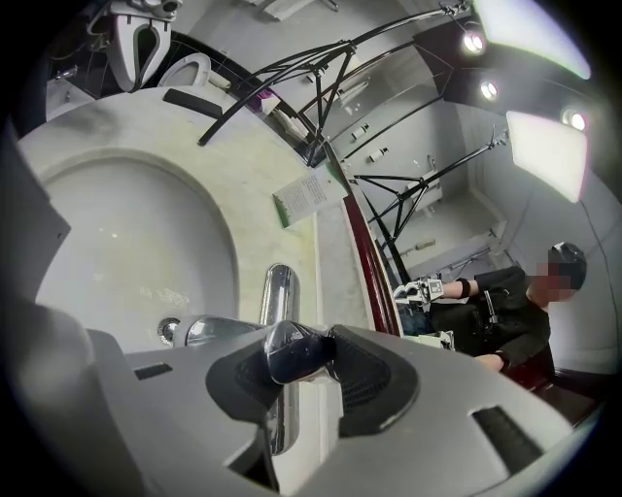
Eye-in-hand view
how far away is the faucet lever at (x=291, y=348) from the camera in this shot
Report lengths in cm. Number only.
8.2
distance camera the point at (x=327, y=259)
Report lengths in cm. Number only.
31.9
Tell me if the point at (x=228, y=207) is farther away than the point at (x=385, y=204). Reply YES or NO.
NO.
